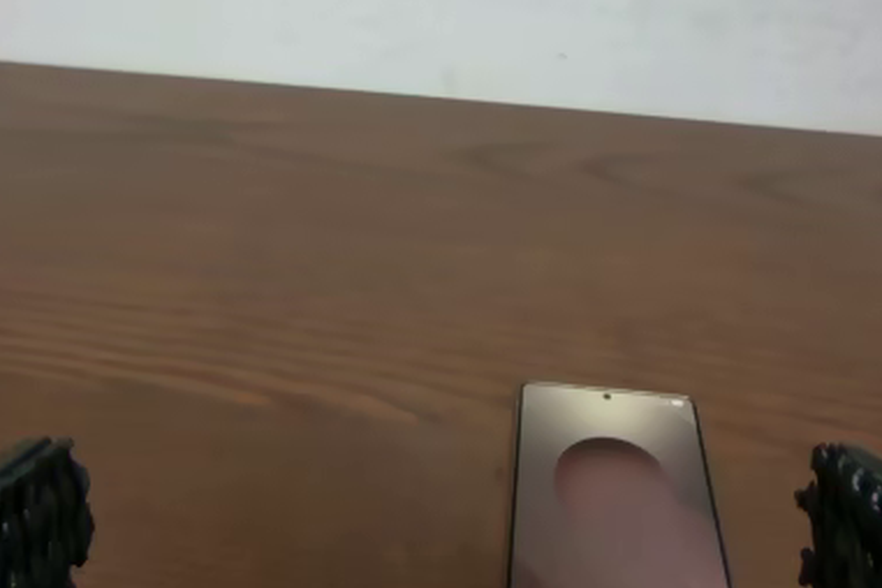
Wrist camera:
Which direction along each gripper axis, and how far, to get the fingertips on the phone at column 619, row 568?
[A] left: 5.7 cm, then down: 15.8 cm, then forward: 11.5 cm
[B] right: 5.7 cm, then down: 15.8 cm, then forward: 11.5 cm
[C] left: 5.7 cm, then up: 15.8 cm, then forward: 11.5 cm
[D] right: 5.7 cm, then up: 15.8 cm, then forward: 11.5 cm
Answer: B
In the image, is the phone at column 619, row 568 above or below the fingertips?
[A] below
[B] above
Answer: A
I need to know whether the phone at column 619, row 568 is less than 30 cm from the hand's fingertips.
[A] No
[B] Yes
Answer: B
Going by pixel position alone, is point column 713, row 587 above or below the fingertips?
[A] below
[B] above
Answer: A
